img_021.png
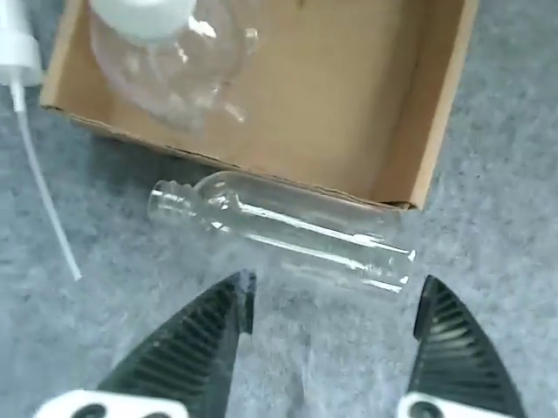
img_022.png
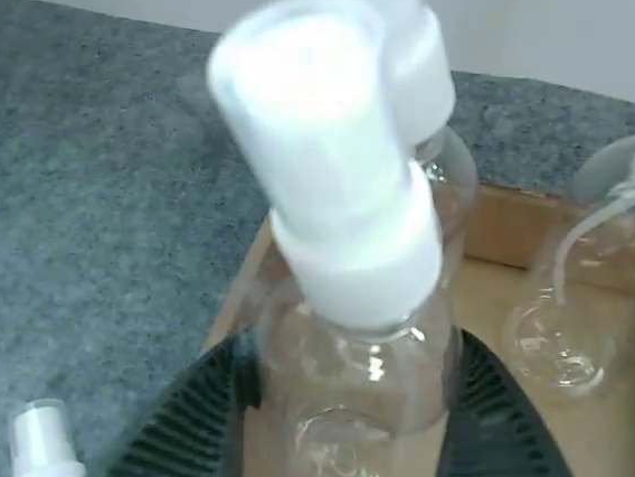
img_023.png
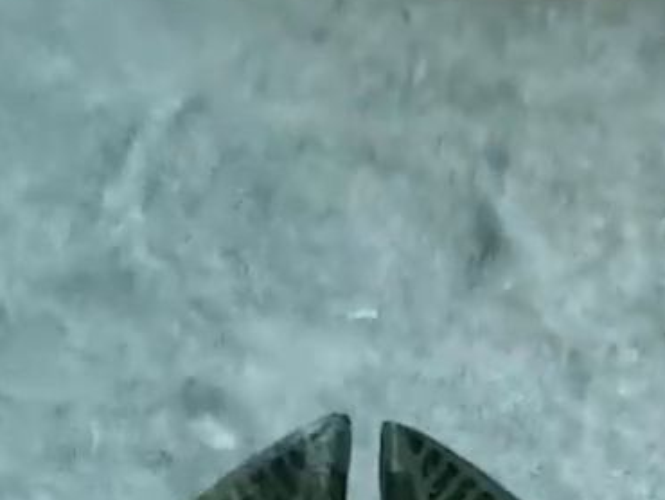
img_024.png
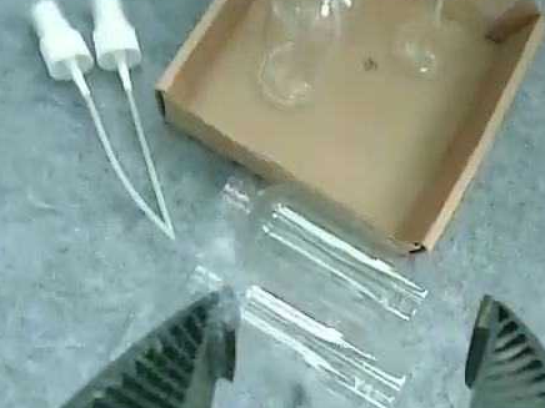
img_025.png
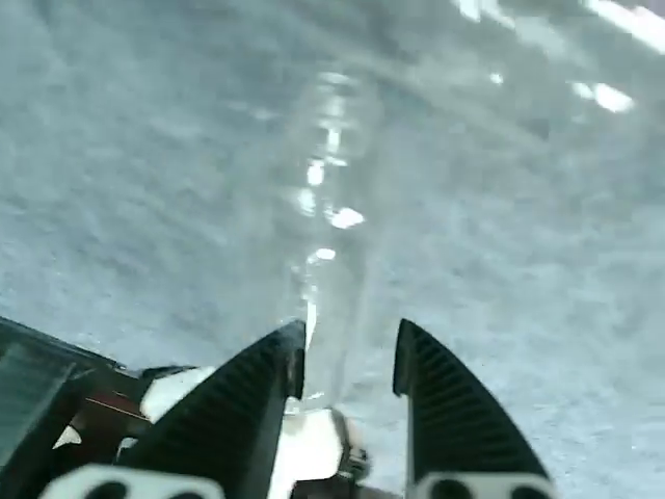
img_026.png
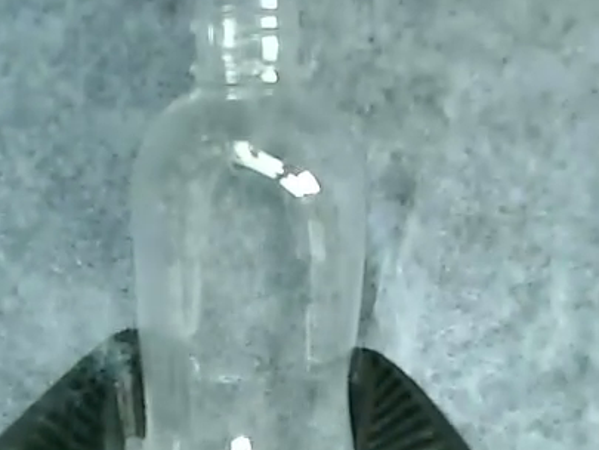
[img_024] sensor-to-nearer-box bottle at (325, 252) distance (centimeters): 30.1
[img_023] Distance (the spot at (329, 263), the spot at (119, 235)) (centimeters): 5.1
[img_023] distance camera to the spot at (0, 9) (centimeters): 21.9
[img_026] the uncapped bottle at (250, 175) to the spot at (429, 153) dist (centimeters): 3.6
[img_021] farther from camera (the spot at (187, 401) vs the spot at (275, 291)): spot at (275, 291)
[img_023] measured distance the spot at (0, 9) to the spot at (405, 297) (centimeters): 12.5
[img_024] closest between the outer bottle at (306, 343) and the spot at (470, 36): outer bottle at (306, 343)
